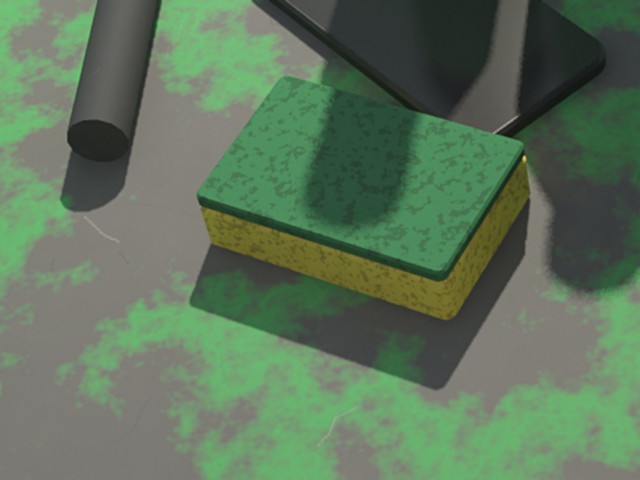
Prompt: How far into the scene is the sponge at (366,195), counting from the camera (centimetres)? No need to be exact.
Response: Around 84 cm

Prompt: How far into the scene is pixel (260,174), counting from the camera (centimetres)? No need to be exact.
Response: Around 86 cm

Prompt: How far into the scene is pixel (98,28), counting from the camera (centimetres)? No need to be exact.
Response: Around 93 cm

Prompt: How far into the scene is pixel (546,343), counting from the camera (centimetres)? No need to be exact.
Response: Around 82 cm

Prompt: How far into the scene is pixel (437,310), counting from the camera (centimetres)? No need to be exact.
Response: Around 83 cm

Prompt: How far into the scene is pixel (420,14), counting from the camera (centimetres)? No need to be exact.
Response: Around 93 cm

